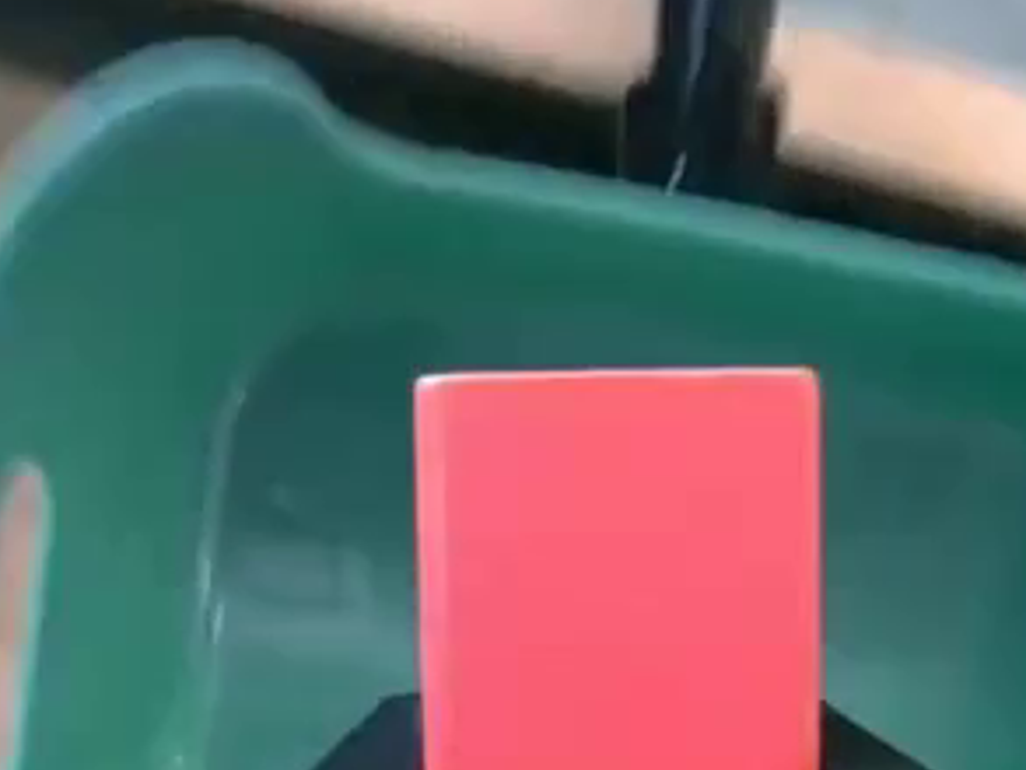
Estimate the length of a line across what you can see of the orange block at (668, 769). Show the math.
Actual span ~ 2.9 cm
Edge pixels: (428, 769), (817, 769)
Apparent span = 817 - 428 = 389 px
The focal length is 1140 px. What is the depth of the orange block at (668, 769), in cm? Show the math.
Depth = focal length * actual span / apparent span = 1140 * 2.9 / 389 = 8.5 cm
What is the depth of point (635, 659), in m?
0.081
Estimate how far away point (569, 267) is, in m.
0.180
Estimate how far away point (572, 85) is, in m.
0.184
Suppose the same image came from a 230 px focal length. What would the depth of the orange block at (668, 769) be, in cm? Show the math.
Depth = focal length * actual span / apparent span = 230 * 2.9 / 389 = 1.7 cm
